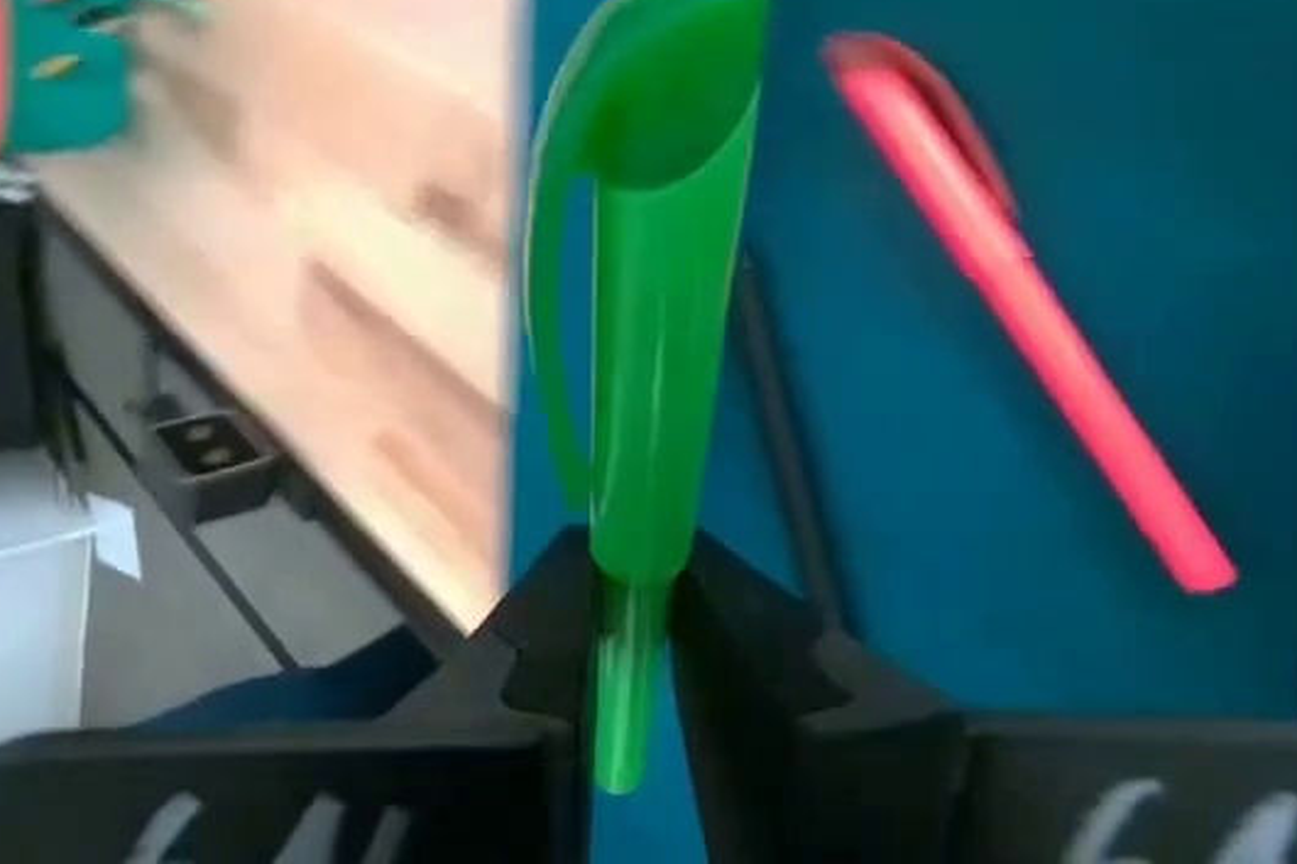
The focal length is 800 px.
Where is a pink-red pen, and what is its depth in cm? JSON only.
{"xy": [1026, 302], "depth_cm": 17.6}
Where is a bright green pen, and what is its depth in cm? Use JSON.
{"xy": [652, 275], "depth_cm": 7.4}
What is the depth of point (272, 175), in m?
0.37
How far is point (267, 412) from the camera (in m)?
0.41
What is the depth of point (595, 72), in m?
0.07
